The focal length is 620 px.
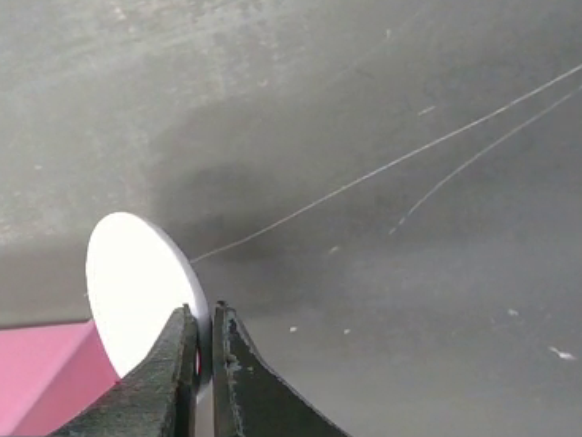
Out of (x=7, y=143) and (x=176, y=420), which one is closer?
(x=176, y=420)

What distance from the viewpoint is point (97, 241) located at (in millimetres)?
168

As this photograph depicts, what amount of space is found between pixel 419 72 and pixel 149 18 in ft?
0.235

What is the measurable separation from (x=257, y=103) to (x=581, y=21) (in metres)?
0.078

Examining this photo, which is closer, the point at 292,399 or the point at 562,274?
the point at 292,399

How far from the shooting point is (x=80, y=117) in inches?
7.08

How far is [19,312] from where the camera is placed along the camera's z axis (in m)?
0.215

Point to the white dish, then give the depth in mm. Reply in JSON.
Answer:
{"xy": [134, 281], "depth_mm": 164}

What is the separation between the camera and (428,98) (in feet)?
0.530

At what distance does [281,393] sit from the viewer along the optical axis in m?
0.093

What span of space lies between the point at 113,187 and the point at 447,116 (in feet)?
0.323

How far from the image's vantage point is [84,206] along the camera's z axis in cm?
19.2

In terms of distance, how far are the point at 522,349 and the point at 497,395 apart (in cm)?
1.8

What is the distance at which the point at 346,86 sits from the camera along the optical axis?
6.44 inches

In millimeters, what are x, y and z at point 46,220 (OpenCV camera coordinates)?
(-80, 1, 197)

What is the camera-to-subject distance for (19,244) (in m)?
0.203

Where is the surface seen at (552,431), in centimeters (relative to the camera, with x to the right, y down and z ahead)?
(7.9, 6.5, 19.6)

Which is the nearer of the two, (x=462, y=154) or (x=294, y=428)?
(x=294, y=428)
